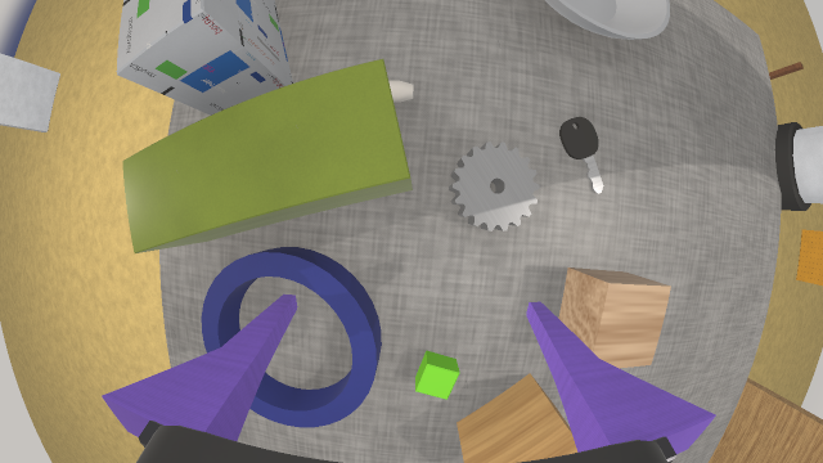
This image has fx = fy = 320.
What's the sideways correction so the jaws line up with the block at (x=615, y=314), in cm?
9.2 right
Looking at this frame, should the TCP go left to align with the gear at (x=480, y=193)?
No
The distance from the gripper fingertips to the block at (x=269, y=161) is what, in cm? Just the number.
6.9
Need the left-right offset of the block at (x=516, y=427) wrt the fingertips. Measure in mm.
53 right
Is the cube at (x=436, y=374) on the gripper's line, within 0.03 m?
No
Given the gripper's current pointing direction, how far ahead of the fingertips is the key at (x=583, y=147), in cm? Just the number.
8.1
